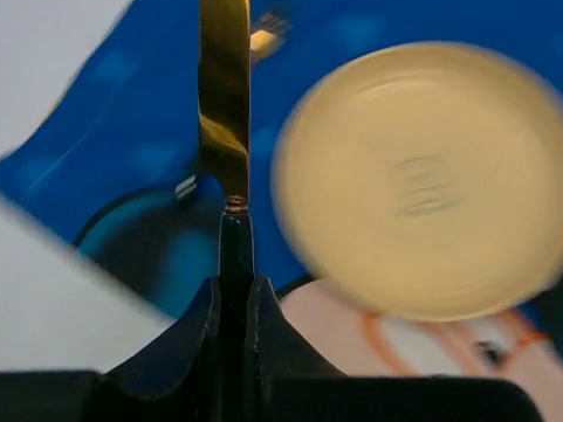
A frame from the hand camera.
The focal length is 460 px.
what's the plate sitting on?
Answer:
it's on a mostly blue cloth or mat with a colorful printed design.
What's the distance from my viewpoint to pixel (509, 142)?
Answer:
340mm
Tell me the distance from the viewpoint to the knife at (227, 109).
Answer:
135mm
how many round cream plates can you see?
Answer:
there's just one round cream plate.
What's the distance from my viewpoint to pixel (289, 175)?
Answer:
334mm
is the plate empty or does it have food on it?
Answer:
empty, no food on it
